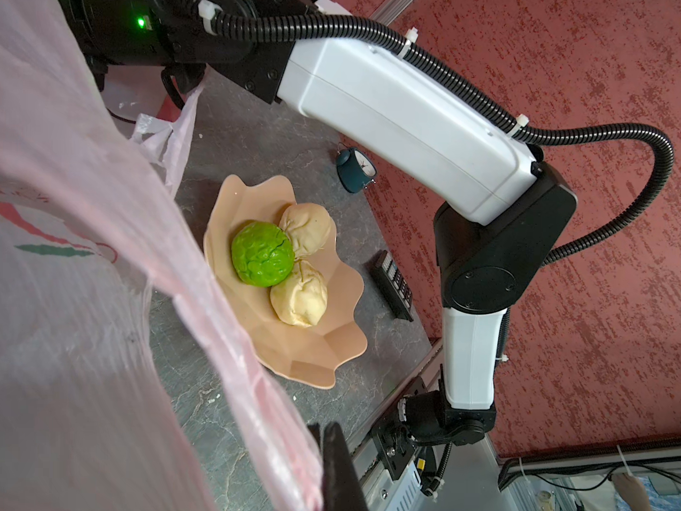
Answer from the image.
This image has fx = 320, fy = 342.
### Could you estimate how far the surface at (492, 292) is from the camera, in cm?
28.8

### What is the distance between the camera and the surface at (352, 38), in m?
0.201

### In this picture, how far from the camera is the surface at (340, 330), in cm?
43.3

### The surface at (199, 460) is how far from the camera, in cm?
27.1

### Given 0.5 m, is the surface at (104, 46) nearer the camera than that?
yes

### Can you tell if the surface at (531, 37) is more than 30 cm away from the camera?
yes

